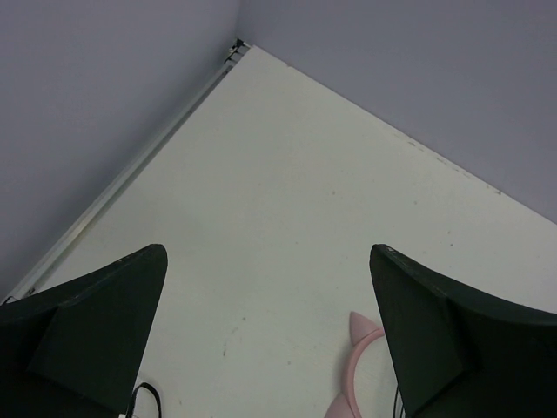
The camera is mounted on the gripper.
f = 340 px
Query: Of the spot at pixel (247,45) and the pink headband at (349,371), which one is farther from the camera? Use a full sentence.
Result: Comparing the spot at pixel (247,45) and the pink headband at (349,371), the more distant object is the spot at pixel (247,45).
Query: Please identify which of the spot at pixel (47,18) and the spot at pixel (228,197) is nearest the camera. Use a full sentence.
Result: Comparing how far the spot at pixel (47,18) and the spot at pixel (228,197) are from the camera, the nearer is the spot at pixel (47,18).
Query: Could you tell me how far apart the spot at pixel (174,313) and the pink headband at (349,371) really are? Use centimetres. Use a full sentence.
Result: The Euclidean distance from the spot at pixel (174,313) to the pink headband at (349,371) measures 27.2 cm.
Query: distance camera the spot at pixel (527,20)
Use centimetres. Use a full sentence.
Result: Along the camera's viewing axis, the spot at pixel (527,20) is 50.9 cm out.
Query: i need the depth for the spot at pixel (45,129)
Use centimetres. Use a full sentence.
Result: The spot at pixel (45,129) is at a depth of 38.1 cm.
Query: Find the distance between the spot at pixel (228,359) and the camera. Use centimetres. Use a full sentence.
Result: The camera is separated from the spot at pixel (228,359) by 47.6 cm.
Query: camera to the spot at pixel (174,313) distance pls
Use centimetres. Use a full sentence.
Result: The distance between the lens and the spot at pixel (174,313) is 48.4 cm.
